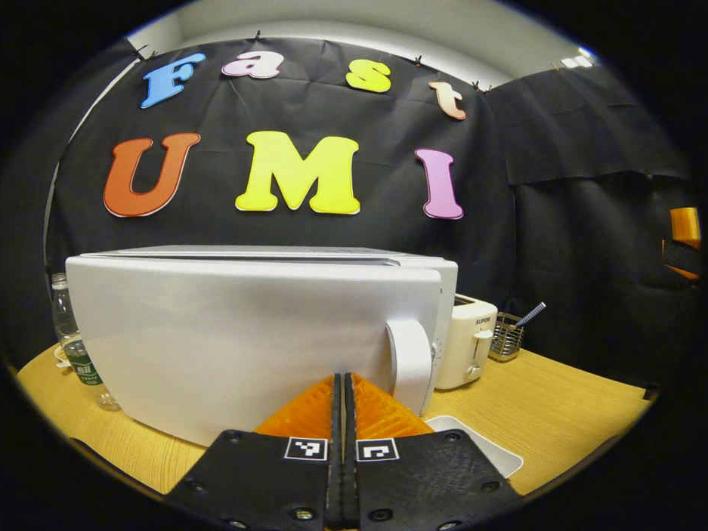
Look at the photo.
Input: Which of the spot at (484,155) or the spot at (356,138) is the shorter distance from the camera?
Output: the spot at (356,138)
Input: Please report the distance between the lens and the white microwave at (248,334). A rough figure will do. Say it as you would aloud.
Output: thirteen centimetres
Input: the depth at the spot at (406,137)? A rough figure will do. Say it as you would aloud.
Output: seventy-three centimetres
Input: What's the depth of the spot at (264,355) in this frame? A rough figure will do. Say it as you would aloud.
Output: thirteen centimetres
